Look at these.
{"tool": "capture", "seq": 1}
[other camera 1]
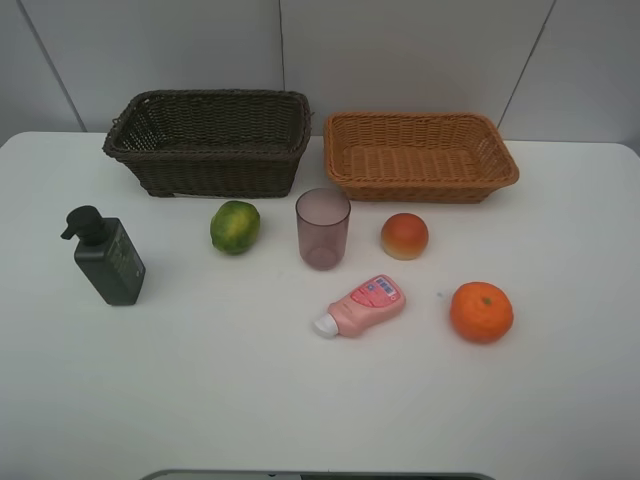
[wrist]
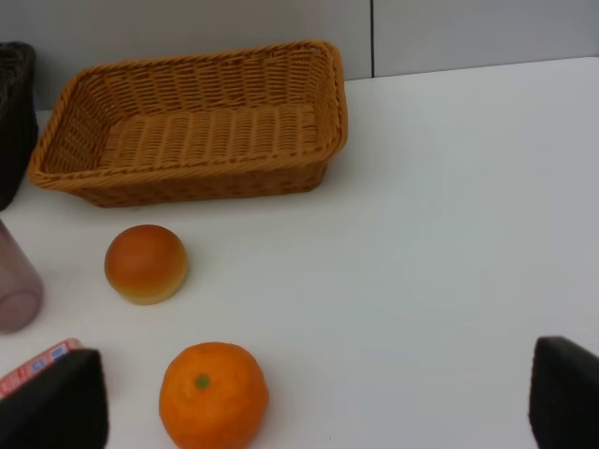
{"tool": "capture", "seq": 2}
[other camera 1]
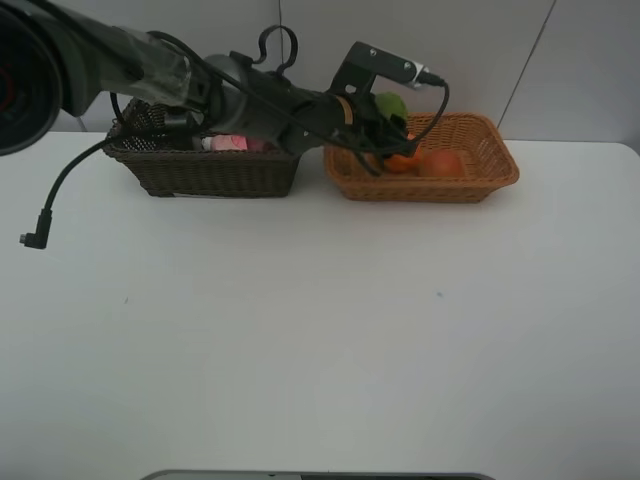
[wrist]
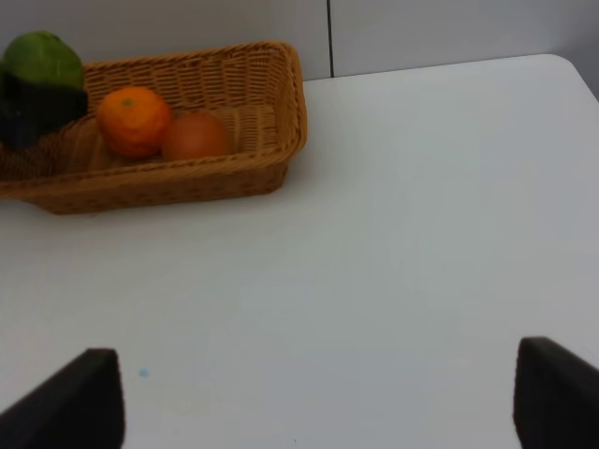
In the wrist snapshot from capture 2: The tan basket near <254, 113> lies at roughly 62.7 centimeters from the camera.
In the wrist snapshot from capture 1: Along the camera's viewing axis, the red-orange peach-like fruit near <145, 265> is 44.9 centimeters out.
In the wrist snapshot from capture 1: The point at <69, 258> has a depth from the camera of 52.8 centimeters.
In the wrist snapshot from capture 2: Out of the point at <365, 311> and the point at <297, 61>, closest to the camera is the point at <365, 311>.
